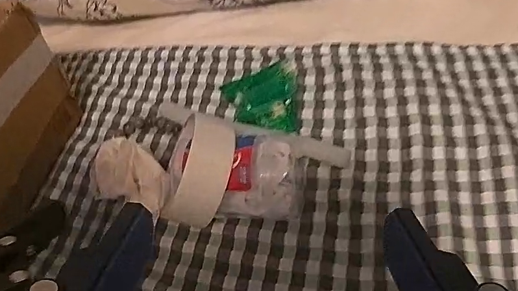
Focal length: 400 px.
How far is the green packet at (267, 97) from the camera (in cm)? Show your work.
Actual size ≈ 6.2 cm
Endpoints: (225, 99), (294, 96)
Size in pixels = √((294 - 225)² + (99 - 96)²) = 69 px
Distance = focal length · actual size / size in pixels = 400 · 6.2 / 69 = 35.9 cm
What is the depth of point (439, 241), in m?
0.245
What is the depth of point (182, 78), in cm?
41.8
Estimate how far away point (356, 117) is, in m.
0.339
